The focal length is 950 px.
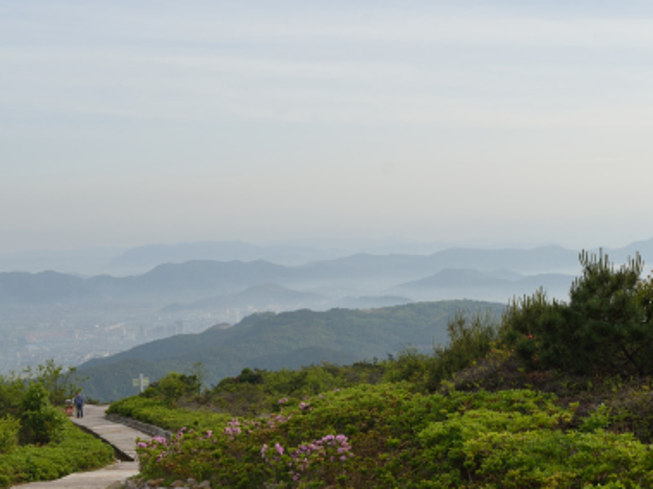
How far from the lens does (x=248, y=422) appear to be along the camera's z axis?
1156cm

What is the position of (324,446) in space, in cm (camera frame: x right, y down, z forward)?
(-3, 187, 865)

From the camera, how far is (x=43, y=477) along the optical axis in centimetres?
1572

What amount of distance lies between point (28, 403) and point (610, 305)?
51.6 feet

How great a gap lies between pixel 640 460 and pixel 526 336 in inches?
260

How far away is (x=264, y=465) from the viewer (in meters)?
9.20

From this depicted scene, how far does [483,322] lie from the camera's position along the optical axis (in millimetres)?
16694

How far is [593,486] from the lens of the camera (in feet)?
19.1

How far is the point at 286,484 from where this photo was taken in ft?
28.3

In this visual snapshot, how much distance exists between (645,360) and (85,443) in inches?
468

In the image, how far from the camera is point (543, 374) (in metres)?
12.4

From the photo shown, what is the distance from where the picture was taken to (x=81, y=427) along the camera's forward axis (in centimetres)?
2500

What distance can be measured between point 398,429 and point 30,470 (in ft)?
30.6

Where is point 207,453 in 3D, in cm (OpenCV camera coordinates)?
(-136, 237, 1050)

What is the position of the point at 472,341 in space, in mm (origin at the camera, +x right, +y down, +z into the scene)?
(2397, 1660, 16075)

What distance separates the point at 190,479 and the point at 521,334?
16.3 feet

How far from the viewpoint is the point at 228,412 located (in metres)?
24.6
